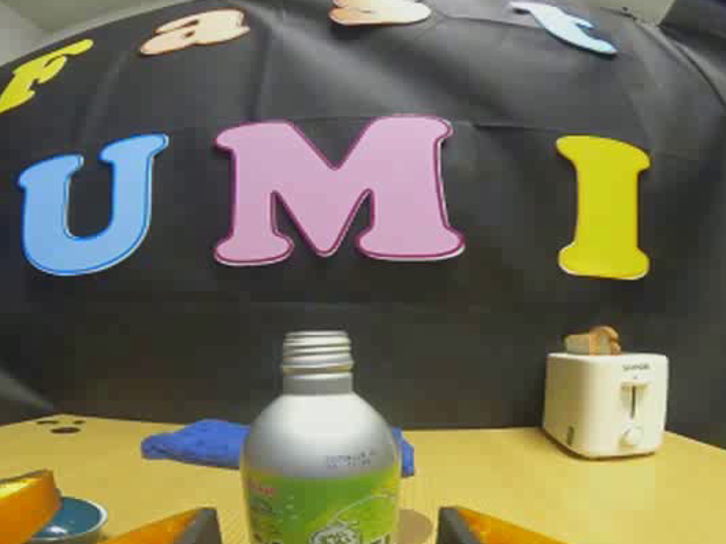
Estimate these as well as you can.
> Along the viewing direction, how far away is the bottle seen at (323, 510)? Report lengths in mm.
150 millimeters
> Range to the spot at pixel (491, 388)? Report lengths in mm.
663 millimeters
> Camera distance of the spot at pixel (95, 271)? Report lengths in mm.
659 millimeters
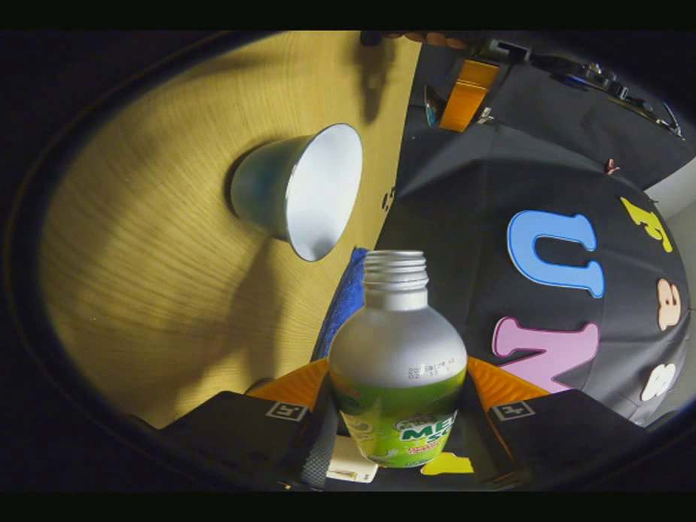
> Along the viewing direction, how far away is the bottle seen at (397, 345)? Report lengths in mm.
93 millimeters
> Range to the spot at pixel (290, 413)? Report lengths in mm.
76 millimeters
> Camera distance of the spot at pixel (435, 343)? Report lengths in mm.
93 millimeters
